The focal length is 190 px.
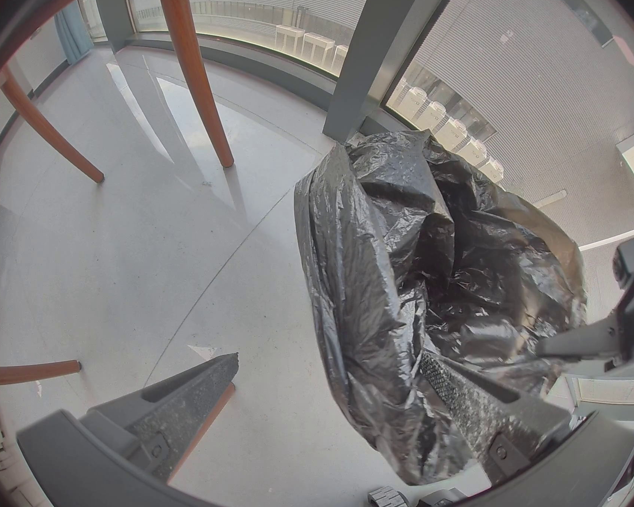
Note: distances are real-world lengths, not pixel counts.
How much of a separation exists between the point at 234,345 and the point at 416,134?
36.7 cm

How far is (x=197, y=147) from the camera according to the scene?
1.161ft

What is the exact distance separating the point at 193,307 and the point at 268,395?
0.649 ft

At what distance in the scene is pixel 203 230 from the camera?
1.052 feet

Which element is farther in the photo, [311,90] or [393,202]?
[311,90]

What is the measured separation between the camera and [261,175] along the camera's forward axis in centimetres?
36.5

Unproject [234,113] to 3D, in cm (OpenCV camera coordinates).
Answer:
(-20.1, -34.2, 39.2)

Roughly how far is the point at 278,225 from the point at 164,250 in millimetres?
218

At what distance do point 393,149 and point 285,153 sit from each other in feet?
1.068

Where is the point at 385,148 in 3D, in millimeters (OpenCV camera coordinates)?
(47, -73, 122)

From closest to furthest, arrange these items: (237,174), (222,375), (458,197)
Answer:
1. (222,375)
2. (458,197)
3. (237,174)

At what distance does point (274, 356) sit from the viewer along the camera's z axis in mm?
297

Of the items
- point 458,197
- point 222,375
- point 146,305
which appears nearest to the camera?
point 222,375

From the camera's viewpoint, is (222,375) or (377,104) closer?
(222,375)

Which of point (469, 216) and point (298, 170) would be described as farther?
point (298, 170)

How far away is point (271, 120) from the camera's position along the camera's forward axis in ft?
1.323

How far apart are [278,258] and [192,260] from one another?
15.3cm

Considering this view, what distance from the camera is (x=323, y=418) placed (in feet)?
0.927

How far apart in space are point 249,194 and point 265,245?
0.346 feet

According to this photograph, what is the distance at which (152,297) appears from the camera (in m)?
0.278

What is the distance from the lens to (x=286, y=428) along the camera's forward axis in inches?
10.52

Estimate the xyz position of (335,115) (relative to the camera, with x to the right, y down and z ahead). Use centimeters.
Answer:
(3.7, -29.1, 35.9)

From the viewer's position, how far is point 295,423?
0.894 ft
